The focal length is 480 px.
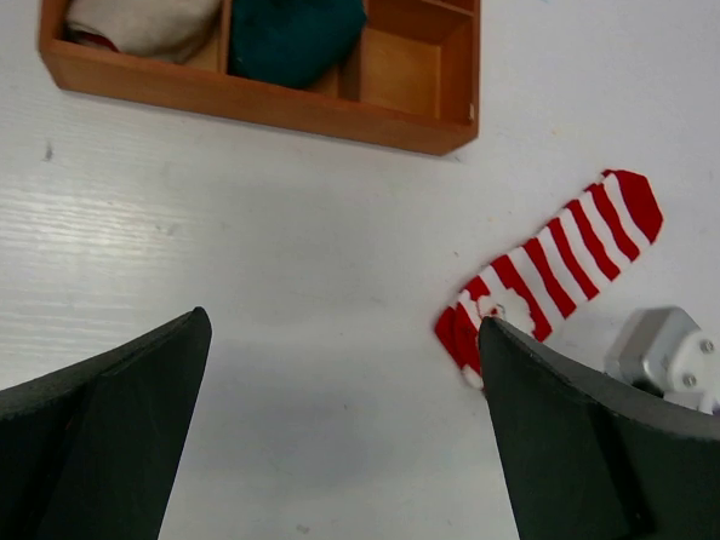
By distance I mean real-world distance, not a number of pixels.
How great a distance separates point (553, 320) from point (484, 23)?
256mm

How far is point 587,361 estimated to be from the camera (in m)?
0.416

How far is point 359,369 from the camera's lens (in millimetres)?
336

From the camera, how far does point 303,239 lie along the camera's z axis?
1.067 feet

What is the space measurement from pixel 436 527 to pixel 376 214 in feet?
0.779

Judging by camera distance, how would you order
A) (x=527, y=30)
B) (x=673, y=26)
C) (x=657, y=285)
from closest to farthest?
(x=527, y=30), (x=657, y=285), (x=673, y=26)

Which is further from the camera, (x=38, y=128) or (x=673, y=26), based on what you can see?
(x=673, y=26)

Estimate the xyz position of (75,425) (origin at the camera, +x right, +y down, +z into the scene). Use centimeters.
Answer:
(-4.9, 2.7, 8.1)

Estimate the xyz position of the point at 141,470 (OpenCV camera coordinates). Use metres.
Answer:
(-0.049, 0.045, 0.105)

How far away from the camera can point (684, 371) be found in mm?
208

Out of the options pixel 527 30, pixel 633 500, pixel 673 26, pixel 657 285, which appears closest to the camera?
pixel 633 500

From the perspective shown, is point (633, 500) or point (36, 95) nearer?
point (633, 500)

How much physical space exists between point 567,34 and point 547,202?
0.530 feet

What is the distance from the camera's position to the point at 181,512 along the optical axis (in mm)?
289

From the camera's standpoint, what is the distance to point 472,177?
0.380 meters

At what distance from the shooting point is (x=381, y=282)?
1.133ft

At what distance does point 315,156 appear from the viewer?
331 mm

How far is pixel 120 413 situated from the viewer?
9.6 cm

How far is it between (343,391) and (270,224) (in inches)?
4.94

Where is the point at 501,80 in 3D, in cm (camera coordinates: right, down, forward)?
(11.9, -16.0, 39.6)

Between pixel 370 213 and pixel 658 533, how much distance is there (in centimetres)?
29.3

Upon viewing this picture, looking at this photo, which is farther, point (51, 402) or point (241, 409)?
point (241, 409)

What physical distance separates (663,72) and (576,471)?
533 millimetres
